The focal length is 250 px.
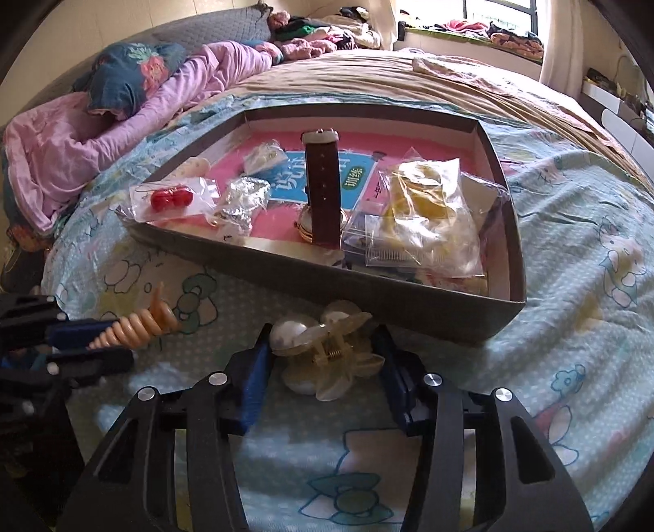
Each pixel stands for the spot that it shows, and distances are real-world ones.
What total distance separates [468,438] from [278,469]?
0.079 meters

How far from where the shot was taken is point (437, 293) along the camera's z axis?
86mm

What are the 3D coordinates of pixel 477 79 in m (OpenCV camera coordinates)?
(0.418, -0.518, 0.438)

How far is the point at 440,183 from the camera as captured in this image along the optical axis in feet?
0.375

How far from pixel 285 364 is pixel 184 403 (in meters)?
0.054

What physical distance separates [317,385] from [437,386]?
0.047m

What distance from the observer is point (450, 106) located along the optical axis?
0.305m

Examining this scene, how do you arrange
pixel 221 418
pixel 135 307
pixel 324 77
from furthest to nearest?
pixel 324 77 > pixel 135 307 > pixel 221 418

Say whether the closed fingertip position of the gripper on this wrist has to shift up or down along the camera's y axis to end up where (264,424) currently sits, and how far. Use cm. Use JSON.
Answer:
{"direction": "down", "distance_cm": 3.3}

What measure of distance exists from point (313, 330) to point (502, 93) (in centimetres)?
70.6

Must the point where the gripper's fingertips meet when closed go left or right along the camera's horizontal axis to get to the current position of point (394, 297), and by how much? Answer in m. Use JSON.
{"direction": "right", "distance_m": 0.027}

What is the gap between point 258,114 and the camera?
0.288 meters

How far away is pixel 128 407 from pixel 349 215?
0.163 meters

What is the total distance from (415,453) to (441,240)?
88mm

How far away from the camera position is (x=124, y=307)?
0.477 ft

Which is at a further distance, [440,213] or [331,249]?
[331,249]

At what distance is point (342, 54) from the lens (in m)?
1.052

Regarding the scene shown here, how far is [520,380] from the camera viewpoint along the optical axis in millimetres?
85

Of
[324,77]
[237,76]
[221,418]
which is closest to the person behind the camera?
[221,418]

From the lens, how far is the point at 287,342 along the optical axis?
9.9 cm

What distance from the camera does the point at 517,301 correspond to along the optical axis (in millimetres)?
80

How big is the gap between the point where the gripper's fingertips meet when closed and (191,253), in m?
0.101

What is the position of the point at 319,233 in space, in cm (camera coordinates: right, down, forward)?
(-0.3, -2.0, 14.0)

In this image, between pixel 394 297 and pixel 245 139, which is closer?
pixel 394 297

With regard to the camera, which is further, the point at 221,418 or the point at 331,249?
the point at 331,249

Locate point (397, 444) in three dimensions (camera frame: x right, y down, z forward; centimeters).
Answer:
(2.9, 7.1, 8.1)

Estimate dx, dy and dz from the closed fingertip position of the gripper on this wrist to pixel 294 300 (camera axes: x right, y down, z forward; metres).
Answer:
(-0.018, -0.020, 0.006)
